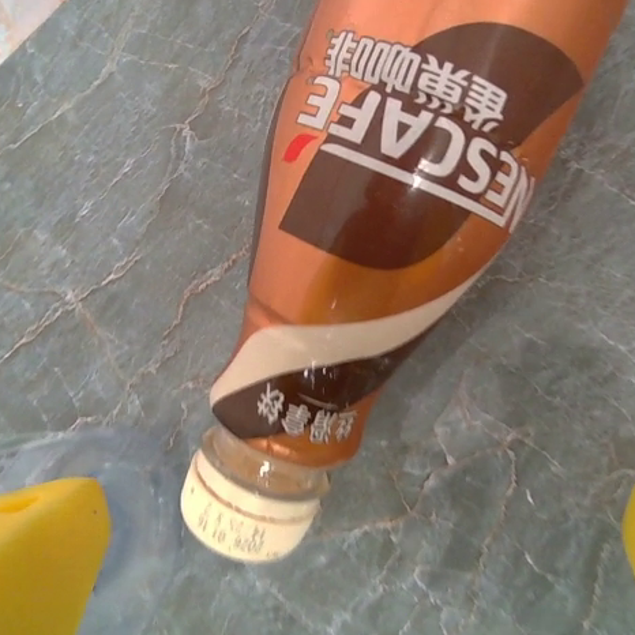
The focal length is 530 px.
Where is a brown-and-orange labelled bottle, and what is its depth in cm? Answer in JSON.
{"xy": [432, 93], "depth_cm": 8.8}
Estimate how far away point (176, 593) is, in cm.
15.2
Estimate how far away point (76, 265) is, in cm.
18.2
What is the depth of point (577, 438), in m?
0.125
